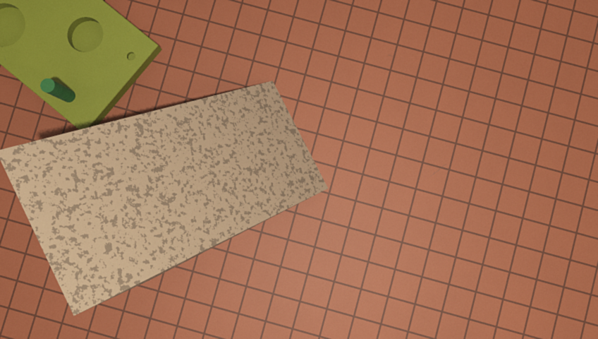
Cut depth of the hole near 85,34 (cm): 0.9 cm
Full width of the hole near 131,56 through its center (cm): 0.7 cm
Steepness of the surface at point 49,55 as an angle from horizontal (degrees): 0°
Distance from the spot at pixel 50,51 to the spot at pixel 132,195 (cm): 17.0 cm
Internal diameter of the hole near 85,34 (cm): 2.8 cm
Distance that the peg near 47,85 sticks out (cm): 3.5 cm
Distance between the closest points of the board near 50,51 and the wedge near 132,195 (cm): 2.7 cm
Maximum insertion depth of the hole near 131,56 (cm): 0.3 cm
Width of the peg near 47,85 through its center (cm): 1.0 cm
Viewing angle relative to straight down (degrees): 4°
